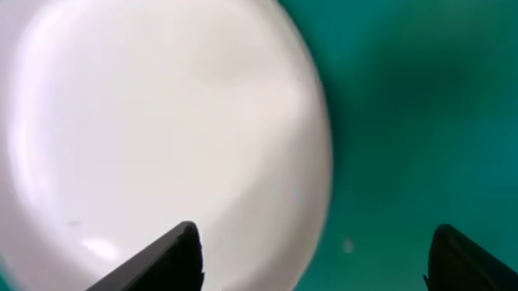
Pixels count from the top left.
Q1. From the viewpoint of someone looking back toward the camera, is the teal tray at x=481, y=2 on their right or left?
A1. left

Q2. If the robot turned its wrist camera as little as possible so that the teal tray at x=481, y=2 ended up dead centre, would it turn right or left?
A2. right

